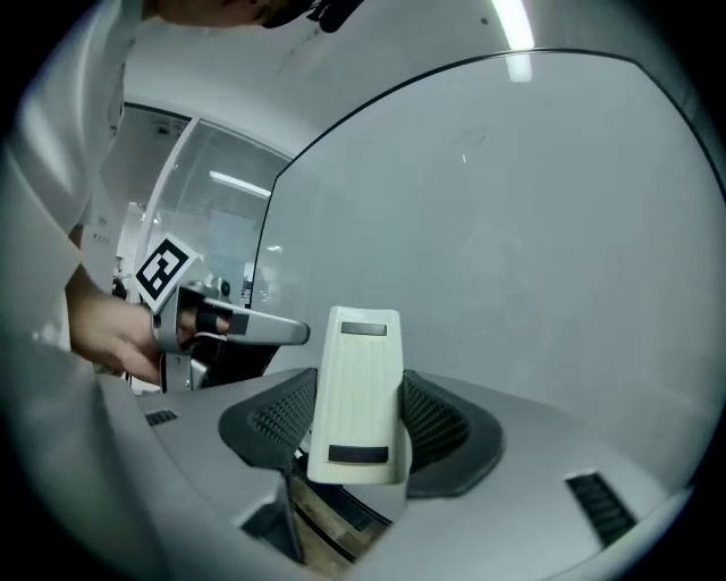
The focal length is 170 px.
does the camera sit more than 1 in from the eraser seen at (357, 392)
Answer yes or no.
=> yes
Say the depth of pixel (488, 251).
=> roughly 6.2 in
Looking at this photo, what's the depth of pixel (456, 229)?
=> roughly 7.1 in
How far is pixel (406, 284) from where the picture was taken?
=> roughly 8.5 in
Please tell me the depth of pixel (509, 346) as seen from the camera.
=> roughly 5.3 in
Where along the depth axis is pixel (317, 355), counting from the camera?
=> roughly 12.4 in
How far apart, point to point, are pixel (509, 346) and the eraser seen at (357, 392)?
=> roughly 6.0 in
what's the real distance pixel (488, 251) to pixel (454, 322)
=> roughly 3.4 in
